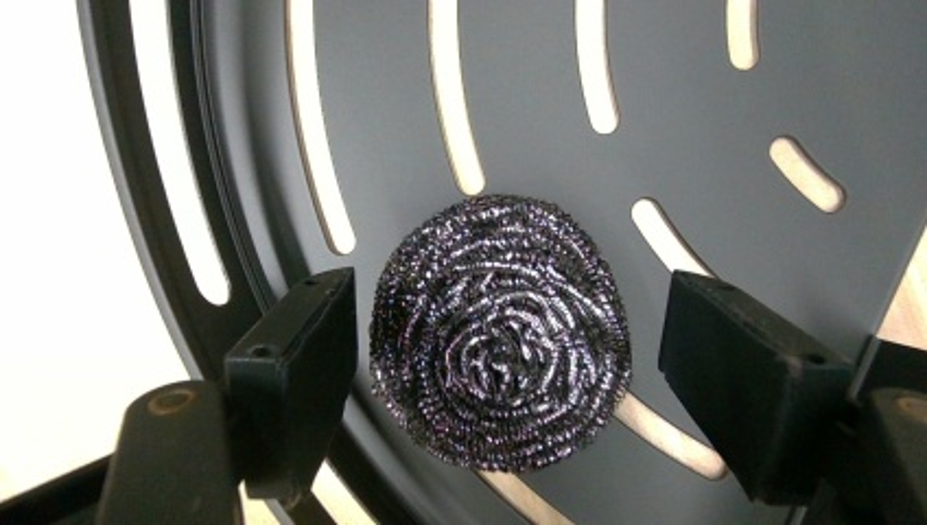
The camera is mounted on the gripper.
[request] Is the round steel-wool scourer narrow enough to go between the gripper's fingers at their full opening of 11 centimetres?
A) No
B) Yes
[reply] B)
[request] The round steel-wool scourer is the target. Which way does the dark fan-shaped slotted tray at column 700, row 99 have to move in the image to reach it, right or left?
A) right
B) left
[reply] B)
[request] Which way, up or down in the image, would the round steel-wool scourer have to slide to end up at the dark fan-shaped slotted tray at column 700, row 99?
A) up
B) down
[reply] A)
